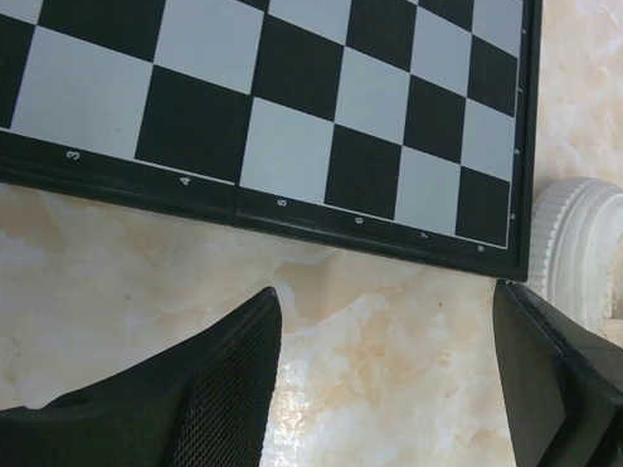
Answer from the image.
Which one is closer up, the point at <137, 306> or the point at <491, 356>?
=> the point at <137, 306>
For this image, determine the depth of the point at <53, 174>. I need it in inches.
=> ~7.2 inches
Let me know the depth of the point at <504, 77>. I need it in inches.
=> ~11.0 inches
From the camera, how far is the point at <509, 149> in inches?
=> ~10.8 inches
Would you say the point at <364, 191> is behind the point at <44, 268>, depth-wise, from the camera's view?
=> yes
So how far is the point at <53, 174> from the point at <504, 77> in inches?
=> ~8.5 inches
